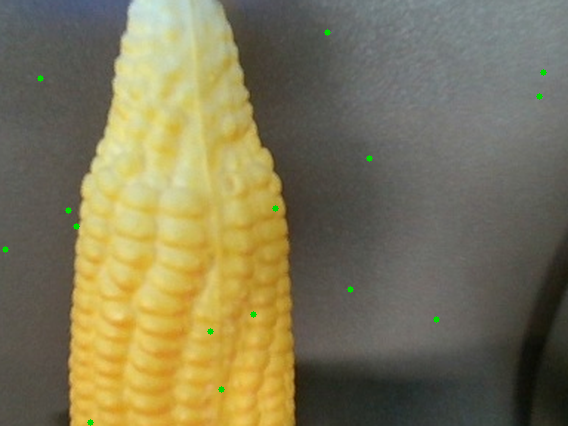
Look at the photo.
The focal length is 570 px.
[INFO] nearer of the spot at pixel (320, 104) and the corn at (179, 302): The corn at (179, 302)
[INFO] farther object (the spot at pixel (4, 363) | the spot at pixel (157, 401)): The spot at pixel (4, 363)
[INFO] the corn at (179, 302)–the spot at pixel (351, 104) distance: 56 millimeters
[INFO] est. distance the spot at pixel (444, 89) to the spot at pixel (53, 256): 92 millimeters
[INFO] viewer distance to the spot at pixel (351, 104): 121 millimeters
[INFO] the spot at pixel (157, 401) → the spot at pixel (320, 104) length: 67 millimeters
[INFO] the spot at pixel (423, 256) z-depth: 134 millimeters
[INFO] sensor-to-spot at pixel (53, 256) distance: 127 millimeters
